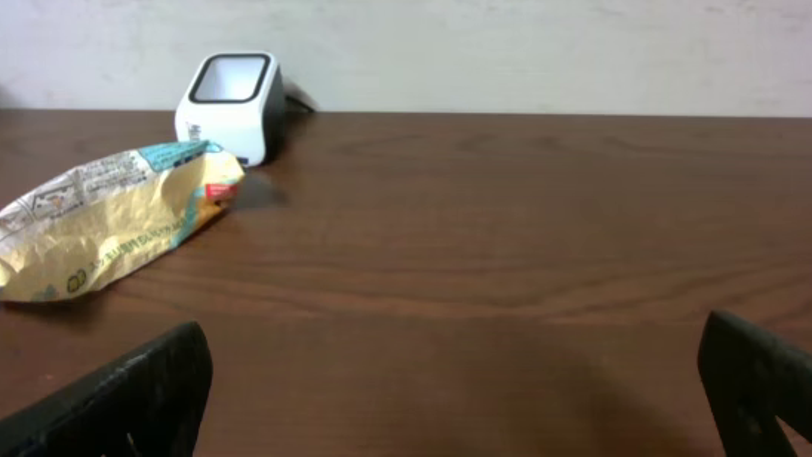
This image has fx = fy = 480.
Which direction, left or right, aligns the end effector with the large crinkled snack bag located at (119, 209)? left
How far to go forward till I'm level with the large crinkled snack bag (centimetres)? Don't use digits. twenty-three centimetres
